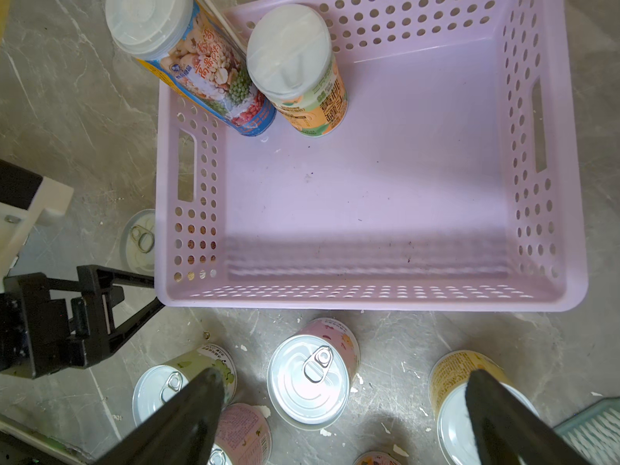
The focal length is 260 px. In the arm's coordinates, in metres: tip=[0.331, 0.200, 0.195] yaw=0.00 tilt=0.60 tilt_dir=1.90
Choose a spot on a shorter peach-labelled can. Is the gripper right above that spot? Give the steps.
Shorter peach-labelled can: at (297, 68)
Where the gripper would land: (377, 302)
Offset right in the image ≈ -0.058 m
Offset up in the image ≈ 0.190 m
Image right, in the arm's axes = (cos(yaw), sin(yaw)) = (cos(0.00), sin(0.00)) = (1.000, 0.000)
Image up, in the arm's axes = (-sin(yaw), cos(yaw)) = (0.000, 1.000)
Move = offset right × image right + offset up × image up = -0.058 × (1.000, 0.000) + 0.190 × (0.000, 1.000) = (-0.058, 0.190) m
Goal = tip + move = (0.331, 0.200) + (-0.058, 0.190) = (0.273, 0.390) m
Distance to move = √((-0.058)² + 0.190²) = 0.199 m
Lined up (within 0.02 m)? 0.199 ≥ 0.02, so no
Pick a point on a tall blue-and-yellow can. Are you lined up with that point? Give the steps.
Tall blue-and-yellow can: at (200, 68)
Where the gripper would land: (377, 302)
Offset right in the image ≈ -0.135 m
Offset up in the image ≈ 0.187 m
Image right, in the arm's axes = (cos(yaw), sin(yaw)) = (cos(0.00), sin(0.00)) = (1.000, 0.000)
Image up, in the arm's axes = (-sin(yaw), cos(yaw)) = (0.000, 1.000)
Move = offset right × image right + offset up × image up = -0.135 × (1.000, 0.000) + 0.187 × (0.000, 1.000) = (-0.135, 0.187) m
Goal = tip + move = (0.331, 0.200) + (-0.135, 0.187) = (0.196, 0.387) m
Distance to move = √((-0.135)² + 0.187²) = 0.231 m
Lined up (within 0.02 m)? 0.231 ≥ 0.02, so no
